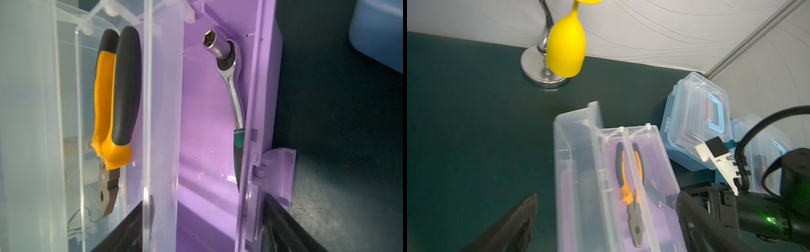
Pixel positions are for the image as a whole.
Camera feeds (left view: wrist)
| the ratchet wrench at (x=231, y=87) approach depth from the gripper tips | 0.077 m. |
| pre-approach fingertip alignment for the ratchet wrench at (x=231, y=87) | Right: 0.027 m, up: 0.056 m. |
